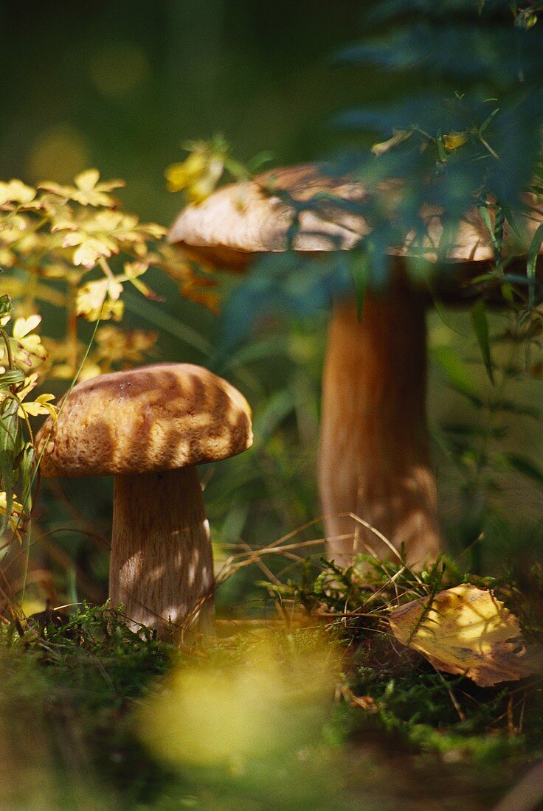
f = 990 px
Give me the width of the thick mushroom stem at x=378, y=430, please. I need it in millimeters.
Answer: 46mm.
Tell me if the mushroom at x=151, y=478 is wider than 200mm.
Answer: Nope.
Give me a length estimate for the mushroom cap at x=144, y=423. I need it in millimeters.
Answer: 70mm.
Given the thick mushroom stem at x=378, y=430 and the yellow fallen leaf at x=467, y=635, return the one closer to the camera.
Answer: The yellow fallen leaf.
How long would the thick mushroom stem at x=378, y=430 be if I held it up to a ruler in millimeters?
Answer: 115mm.
